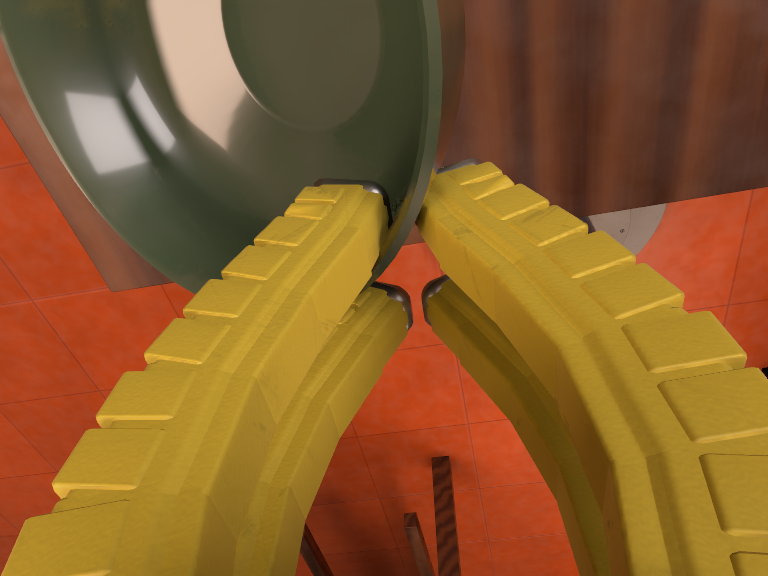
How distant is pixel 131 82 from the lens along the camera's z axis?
7.57 inches

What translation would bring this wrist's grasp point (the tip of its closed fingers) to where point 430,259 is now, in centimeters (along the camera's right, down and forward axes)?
(10.9, -6.2, 126.7)

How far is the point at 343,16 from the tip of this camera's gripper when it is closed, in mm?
72

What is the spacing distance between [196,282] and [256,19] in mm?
84

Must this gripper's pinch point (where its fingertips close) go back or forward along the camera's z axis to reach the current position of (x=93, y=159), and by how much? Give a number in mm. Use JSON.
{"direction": "forward", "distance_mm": 40}

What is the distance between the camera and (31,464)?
1.964m

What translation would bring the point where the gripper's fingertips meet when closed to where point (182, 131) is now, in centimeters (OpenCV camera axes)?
(-7.7, -4.6, 5.3)

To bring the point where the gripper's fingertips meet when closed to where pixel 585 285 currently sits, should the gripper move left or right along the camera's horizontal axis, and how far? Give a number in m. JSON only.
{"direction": "right", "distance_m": 0.026}

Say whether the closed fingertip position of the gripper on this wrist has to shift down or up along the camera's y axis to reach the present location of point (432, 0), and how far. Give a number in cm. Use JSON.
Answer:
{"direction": "up", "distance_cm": 4.0}

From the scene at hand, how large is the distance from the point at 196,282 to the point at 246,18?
8.5 cm

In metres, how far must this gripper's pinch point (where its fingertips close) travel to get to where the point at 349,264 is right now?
0.034

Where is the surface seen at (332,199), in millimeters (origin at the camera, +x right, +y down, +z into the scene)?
(-12, -20, 128)

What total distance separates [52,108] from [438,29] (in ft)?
0.461

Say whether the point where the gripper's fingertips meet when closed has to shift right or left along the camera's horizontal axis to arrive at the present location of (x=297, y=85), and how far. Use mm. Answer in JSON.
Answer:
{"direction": "left", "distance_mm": 34}

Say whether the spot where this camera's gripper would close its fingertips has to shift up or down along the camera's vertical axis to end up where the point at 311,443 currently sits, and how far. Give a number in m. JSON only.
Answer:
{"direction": "down", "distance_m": 0.040}

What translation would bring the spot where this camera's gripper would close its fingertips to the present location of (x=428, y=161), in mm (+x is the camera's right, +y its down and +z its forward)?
(2, -16, -35)

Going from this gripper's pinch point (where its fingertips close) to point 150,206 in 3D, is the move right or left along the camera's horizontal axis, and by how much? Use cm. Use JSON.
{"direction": "left", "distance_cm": 8.5}

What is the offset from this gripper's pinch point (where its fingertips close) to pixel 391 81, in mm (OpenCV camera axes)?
(-4, -49, 12)

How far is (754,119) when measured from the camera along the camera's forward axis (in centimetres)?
40.9

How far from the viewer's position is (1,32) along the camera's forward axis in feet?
0.548
